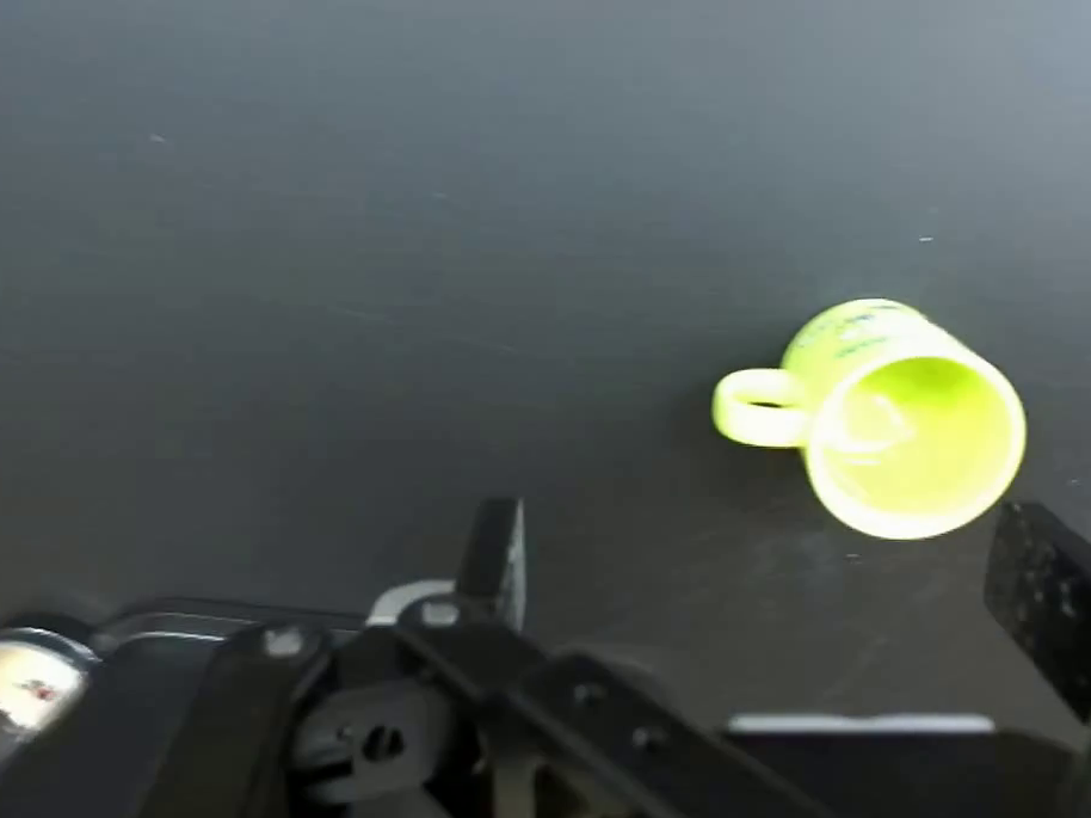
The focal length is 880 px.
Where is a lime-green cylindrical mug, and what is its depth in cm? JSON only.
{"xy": [899, 413], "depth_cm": 44.4}
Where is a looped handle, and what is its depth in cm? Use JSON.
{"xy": [762, 419], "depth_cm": 39.4}
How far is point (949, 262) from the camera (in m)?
0.425
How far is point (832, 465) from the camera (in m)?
0.431
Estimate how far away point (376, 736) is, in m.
0.113
